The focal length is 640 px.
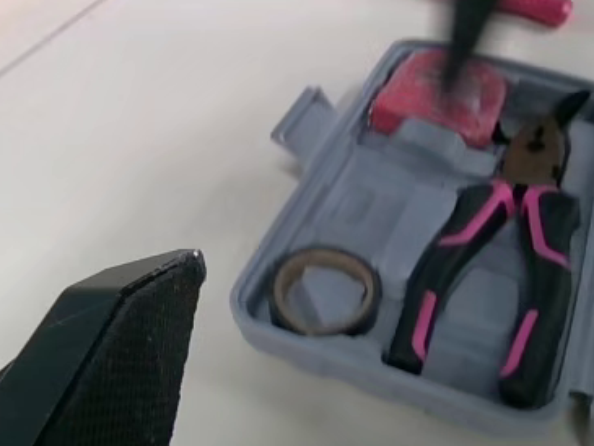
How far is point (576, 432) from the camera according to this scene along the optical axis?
0.209 metres

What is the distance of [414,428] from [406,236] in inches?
3.19

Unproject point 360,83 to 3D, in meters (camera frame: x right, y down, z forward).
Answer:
(0.035, -0.076, 0.349)

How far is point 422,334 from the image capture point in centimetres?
22.0

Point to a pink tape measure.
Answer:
(435, 91)

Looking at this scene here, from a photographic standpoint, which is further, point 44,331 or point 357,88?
point 357,88

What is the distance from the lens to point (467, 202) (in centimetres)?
26.6

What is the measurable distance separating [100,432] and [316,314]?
0.174m

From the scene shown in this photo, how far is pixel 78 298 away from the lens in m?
0.077

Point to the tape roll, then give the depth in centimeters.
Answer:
(326,292), 24.7 centimeters

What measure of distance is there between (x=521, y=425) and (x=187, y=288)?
5.75 inches

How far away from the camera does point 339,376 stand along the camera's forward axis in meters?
0.222

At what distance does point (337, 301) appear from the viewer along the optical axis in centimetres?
24.3

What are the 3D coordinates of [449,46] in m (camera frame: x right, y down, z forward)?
(0.053, -0.061, 0.216)

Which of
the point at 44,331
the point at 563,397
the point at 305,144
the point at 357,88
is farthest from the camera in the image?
the point at 357,88

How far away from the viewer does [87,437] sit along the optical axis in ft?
0.215

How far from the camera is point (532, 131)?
0.294 m

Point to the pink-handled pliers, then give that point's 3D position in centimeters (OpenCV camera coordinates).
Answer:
[547,272], at (9.5, 1.9, 23.5)

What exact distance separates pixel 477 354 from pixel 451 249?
42 mm

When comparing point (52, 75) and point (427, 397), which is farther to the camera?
point (52, 75)
